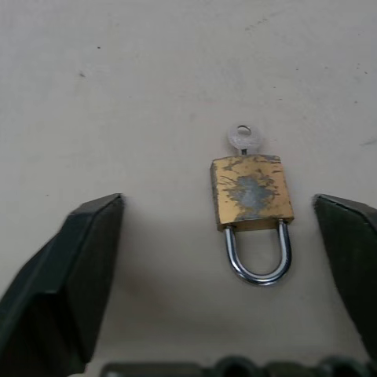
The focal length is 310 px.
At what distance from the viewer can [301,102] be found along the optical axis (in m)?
0.125

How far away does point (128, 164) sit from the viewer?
0.114 meters

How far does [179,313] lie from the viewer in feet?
0.299

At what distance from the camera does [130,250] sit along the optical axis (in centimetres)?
10.0

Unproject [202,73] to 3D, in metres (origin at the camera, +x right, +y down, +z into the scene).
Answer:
(0.006, -0.049, 0.132)

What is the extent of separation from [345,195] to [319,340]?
0.161 ft

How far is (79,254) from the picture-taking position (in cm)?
6.5

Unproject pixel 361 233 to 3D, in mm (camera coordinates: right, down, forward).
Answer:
(42, 11, 74)

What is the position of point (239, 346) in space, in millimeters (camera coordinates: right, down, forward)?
(15, 45, 87)

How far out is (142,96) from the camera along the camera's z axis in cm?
12.7

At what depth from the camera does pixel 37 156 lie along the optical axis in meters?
0.116

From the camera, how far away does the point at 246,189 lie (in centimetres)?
10.0

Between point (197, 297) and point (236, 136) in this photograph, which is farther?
point (236, 136)

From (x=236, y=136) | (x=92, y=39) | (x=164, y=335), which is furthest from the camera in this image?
(x=92, y=39)

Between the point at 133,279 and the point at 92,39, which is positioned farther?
the point at 92,39

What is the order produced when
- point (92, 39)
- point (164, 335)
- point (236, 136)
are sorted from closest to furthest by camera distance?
point (164, 335) < point (236, 136) < point (92, 39)

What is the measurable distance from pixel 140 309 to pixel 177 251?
20mm

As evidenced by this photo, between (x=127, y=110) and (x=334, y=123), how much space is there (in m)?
0.082

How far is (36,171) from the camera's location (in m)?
0.113

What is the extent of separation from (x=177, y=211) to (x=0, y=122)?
0.263 ft

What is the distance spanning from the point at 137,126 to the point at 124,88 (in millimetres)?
21

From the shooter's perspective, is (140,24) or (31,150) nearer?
(31,150)

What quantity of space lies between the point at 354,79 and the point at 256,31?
0.049 m
